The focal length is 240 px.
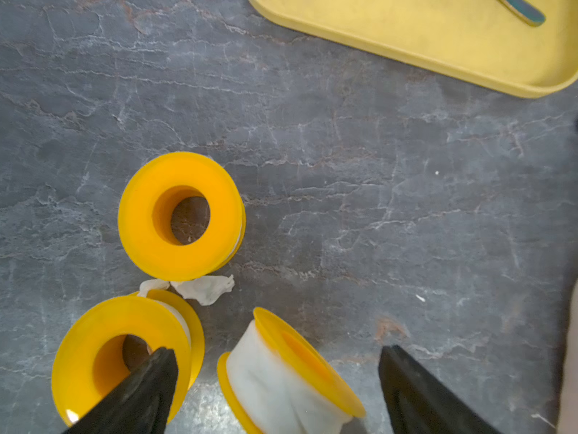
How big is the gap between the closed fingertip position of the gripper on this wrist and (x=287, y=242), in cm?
5.9

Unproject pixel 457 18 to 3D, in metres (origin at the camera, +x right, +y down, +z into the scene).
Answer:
(0.111, -0.123, 0.167)

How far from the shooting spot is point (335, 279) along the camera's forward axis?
0.140 m

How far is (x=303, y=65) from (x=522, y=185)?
155 millimetres

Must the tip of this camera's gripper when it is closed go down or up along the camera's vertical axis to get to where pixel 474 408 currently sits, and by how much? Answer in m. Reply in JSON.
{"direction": "down", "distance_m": 0.049}

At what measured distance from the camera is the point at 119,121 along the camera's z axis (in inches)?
5.48

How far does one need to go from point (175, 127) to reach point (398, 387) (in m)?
0.159

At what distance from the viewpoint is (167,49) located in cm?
14.8

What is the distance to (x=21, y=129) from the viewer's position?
0.133 metres

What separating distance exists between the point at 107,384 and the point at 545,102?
0.295 m

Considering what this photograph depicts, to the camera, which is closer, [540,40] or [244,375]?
[244,375]

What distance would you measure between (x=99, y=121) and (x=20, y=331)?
115 mm

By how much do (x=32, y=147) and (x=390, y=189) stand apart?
0.211m

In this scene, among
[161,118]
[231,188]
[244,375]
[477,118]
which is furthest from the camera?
[477,118]

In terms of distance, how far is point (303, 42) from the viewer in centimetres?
15.7

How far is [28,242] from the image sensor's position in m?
0.126

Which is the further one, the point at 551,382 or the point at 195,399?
the point at 551,382

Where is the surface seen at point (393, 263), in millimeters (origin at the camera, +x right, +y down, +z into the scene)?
(61, 25, 145)

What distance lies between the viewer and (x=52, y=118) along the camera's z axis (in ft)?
0.444

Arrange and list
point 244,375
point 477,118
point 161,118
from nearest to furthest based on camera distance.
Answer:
point 244,375
point 161,118
point 477,118

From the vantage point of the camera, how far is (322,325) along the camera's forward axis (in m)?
0.136

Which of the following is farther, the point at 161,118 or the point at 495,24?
the point at 495,24

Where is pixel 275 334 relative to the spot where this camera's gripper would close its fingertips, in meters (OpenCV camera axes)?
(-0.001, -0.010, -0.004)

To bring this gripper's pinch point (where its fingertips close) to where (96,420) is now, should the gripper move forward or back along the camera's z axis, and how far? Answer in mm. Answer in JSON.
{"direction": "back", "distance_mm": 38}

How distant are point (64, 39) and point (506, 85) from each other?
0.897 ft

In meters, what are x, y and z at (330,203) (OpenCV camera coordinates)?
(0.024, -0.008, 0.146)

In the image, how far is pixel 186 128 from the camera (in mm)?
143
